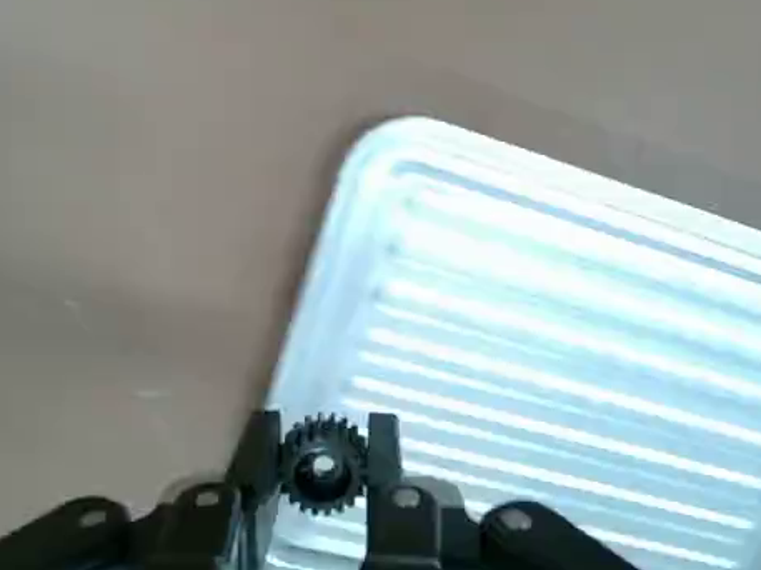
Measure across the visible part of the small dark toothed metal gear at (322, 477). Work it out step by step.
Physical size ≈ 2.1 cm
Endpoints: (320, 512), (326, 418)
Apparent size = √((326 − 320)² + (512 − 418)²) = 94 px
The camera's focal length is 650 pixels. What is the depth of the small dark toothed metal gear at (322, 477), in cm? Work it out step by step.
Distance from the camera = focal length × physical size / apparent size = 650 × 2.1 / 94 = 14.5 cm
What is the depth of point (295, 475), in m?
0.148
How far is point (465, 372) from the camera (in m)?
0.257
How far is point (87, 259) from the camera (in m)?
0.234
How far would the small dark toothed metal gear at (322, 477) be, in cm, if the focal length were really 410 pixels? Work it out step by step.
Distance from the camera = focal length × physical size / apparent size = 410 × 2.1 / 94 = 9.2 cm
